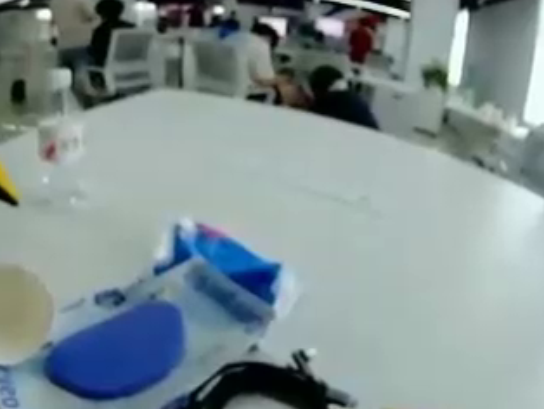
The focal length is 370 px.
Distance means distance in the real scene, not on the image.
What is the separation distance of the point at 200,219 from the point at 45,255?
191 mm

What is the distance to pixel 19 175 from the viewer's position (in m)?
0.48

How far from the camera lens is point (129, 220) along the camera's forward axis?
0.41 meters

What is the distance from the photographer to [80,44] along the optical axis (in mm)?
2989

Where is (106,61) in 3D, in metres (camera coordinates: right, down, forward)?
(-1.188, -1.151, 2.484)

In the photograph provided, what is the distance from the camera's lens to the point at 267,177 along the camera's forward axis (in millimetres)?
602

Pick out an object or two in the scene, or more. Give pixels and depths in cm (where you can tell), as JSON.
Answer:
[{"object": "white table", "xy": [439, 283], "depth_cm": 41.8}, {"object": "pale ring", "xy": [4, 314]}, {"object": "water bottle", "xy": [63, 144]}]

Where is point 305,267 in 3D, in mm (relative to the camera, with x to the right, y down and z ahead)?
(38, 67, 393)

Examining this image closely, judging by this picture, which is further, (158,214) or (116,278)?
(158,214)

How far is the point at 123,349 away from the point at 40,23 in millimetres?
5425

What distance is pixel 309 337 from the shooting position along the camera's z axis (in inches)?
11.84

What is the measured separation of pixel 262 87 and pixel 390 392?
2.62 meters

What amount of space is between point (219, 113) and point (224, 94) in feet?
5.84

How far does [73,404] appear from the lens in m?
0.18

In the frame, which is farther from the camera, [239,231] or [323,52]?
[323,52]

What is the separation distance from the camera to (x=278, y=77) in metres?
2.79

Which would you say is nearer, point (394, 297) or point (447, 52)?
point (394, 297)

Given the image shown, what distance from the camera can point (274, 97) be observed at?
2.75 meters
